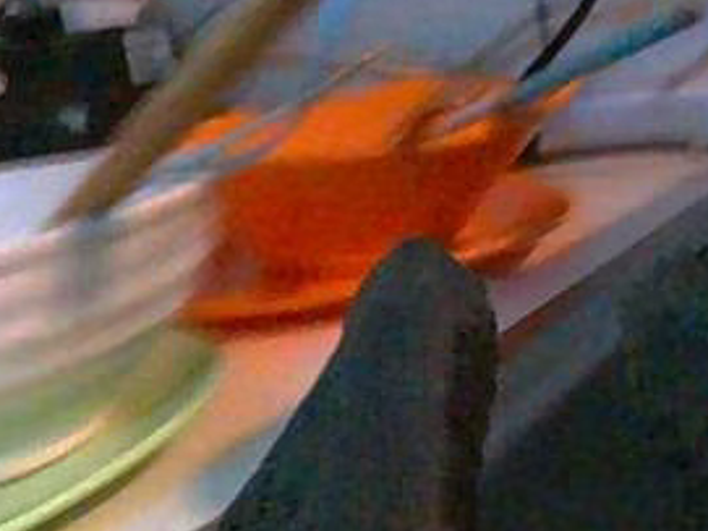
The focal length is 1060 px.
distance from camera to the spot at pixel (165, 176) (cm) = 28.2
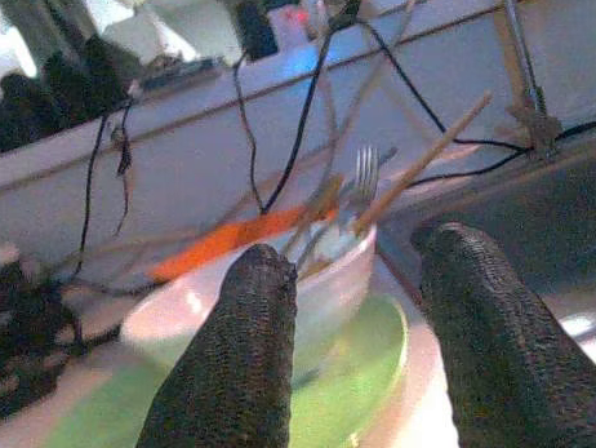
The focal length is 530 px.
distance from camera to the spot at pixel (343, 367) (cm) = 29.2
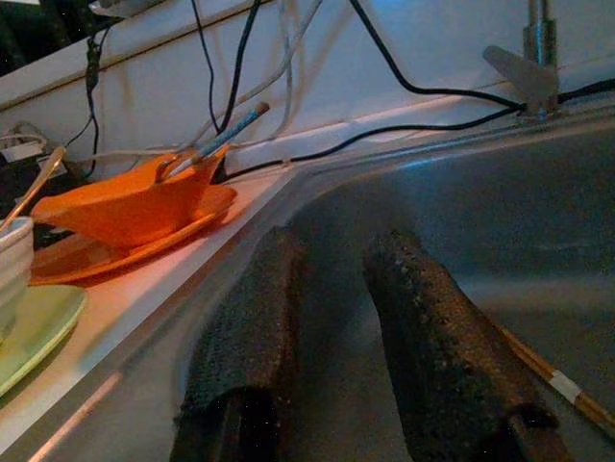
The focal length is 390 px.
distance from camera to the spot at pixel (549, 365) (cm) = 32.6
